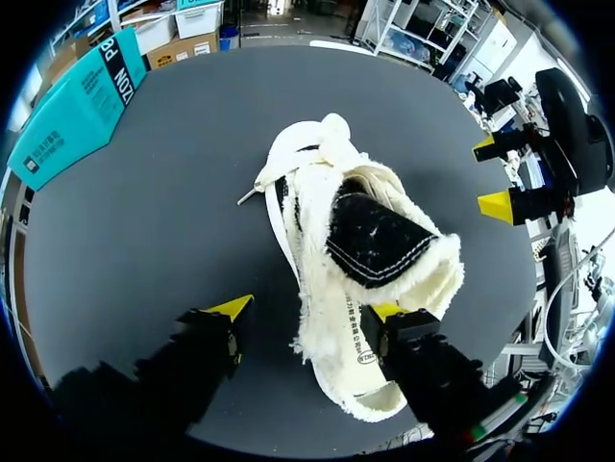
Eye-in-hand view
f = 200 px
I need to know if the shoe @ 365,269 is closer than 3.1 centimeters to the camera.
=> no
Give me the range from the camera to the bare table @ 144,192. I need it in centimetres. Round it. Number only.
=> 17
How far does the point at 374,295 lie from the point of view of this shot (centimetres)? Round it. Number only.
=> 6
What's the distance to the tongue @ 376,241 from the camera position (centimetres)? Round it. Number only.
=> 7
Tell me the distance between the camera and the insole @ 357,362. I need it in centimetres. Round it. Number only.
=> 13
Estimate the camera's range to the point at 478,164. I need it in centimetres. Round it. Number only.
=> 29
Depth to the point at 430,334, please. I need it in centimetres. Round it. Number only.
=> 6
